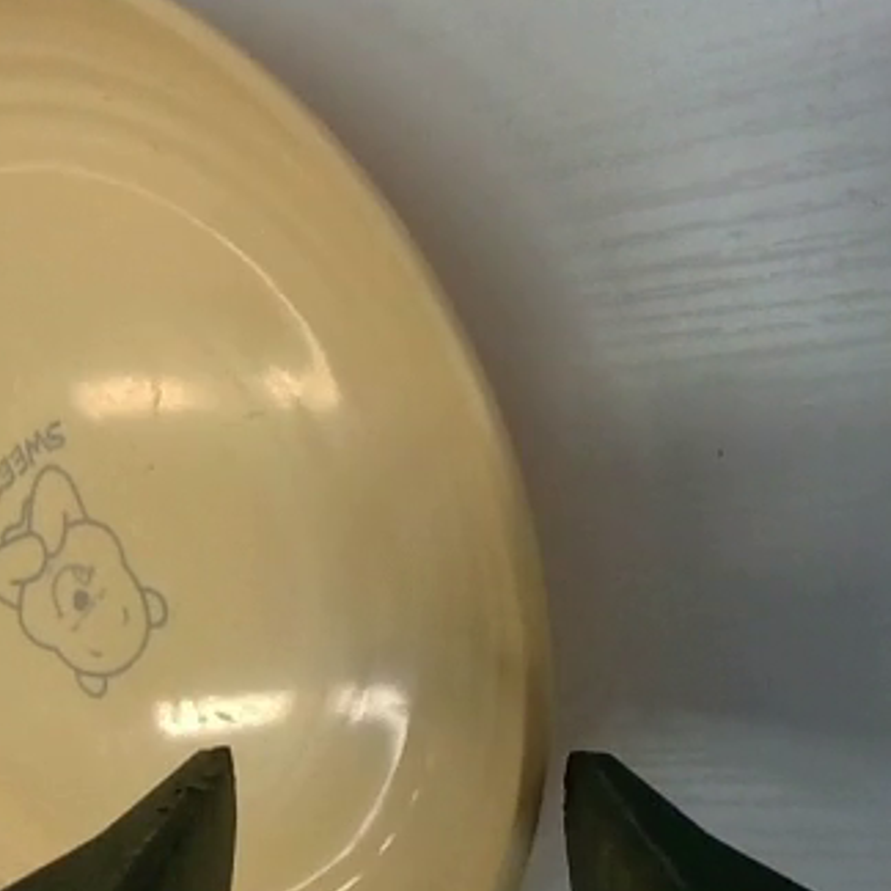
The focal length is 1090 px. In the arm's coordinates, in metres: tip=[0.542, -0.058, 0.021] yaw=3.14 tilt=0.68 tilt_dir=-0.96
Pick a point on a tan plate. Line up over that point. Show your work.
Tan plate: pixel (39, 493)
Going straight down, the gripper lands at: (451, 725)
Error right in the picture ~ -0.082 m
Error up in the picture ~ 0.029 m
Picture right, in the arm's axes = (cos(yaw), sin(yaw)) = (cos(3.14), sin(3.14)) = (-1.000, 0.002)
Picture up, in the arm's axes = (-sin(yaw), cos(yaw)) = (-0.002, -1.000)
Move = error right * picture right + error up * picture up = -0.082 * (-1.000, 0.002) + 0.029 * (-0.002, -1.000) = (0.082, -0.029) m
New position = tip + move = (0.542, -0.058) + (0.082, -0.029) = (0.624, -0.087) m
Distance to move = sqrt(0.082**2 + (-0.029)**2) = 0.087 m
Lined up already (within 0.02 m)? 0.087 >= 0.02, so no
